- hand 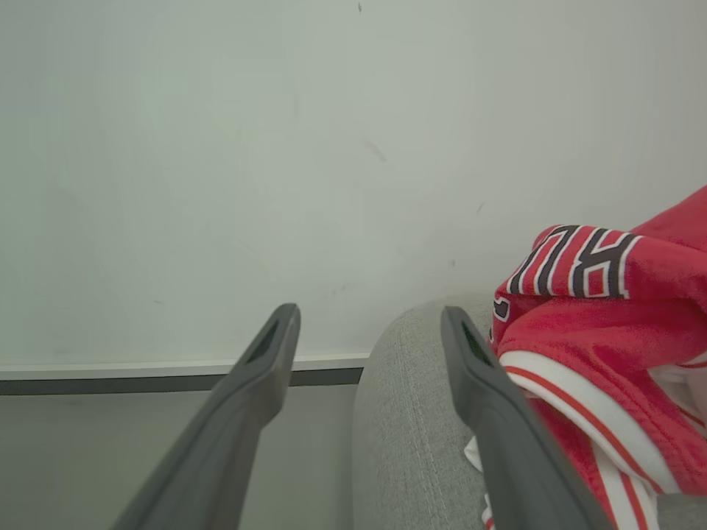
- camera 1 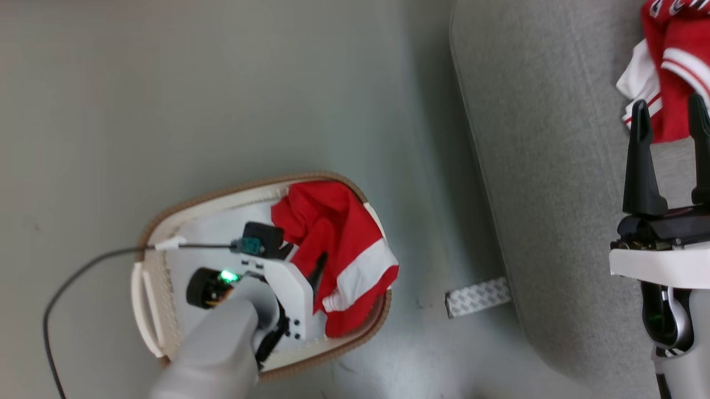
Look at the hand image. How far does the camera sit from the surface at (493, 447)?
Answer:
Roughly 68 millimeters.
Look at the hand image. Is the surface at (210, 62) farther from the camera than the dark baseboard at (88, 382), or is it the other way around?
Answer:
The dark baseboard at (88, 382).
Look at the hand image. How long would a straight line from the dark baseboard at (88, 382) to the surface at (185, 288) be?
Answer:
Roughly 295 millimeters.
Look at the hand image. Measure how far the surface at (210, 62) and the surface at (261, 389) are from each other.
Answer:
Roughly 485 millimeters.
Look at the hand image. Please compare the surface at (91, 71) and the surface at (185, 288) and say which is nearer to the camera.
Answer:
The surface at (91, 71).
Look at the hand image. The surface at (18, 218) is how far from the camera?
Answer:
Roughly 530 millimeters.
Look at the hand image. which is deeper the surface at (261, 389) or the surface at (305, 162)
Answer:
The surface at (305, 162).
